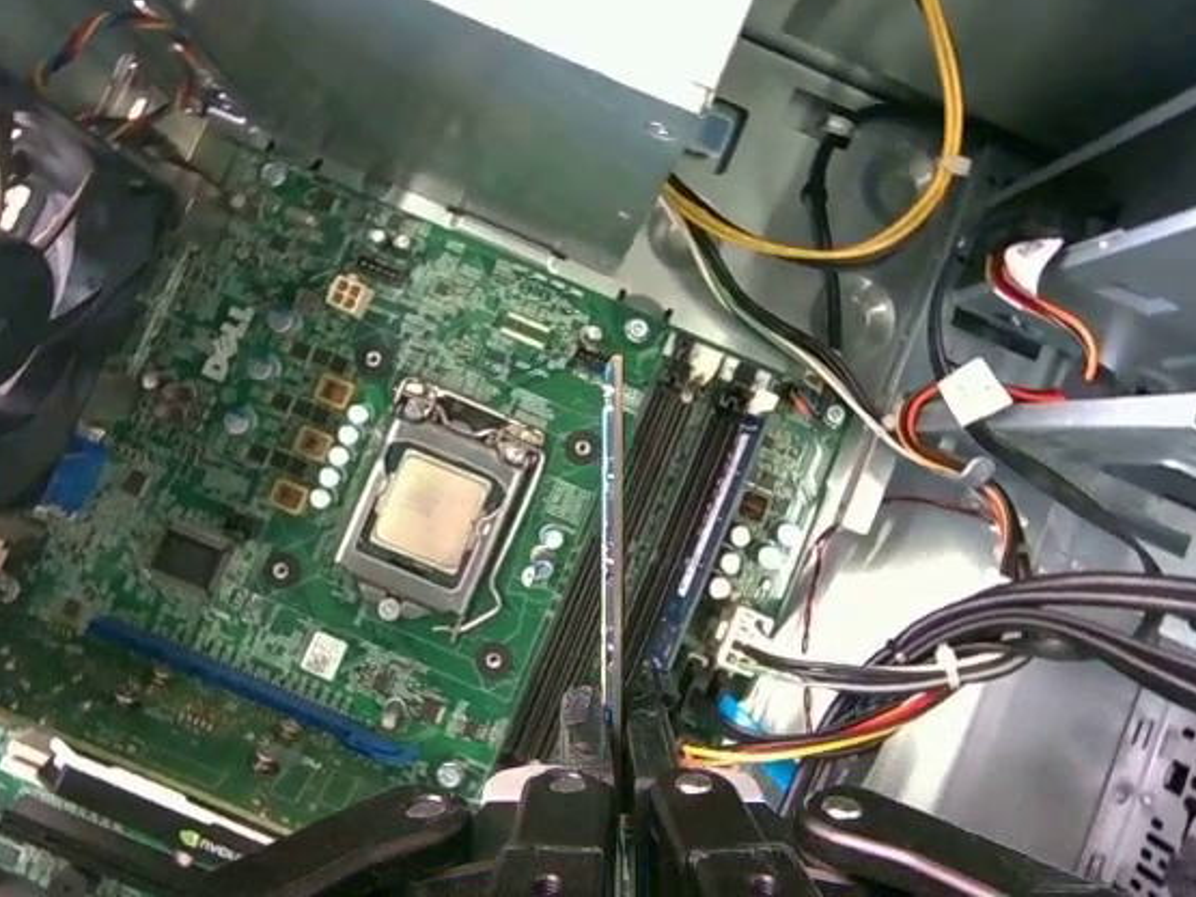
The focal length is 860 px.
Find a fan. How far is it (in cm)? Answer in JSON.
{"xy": [20, 229], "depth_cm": 18.8}
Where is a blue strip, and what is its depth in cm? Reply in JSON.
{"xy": [106, 628], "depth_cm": 26.3}
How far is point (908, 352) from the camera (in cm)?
29.7
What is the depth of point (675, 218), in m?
0.28
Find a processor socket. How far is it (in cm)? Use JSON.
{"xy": [457, 471], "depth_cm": 27.7}
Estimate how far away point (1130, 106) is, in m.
0.25
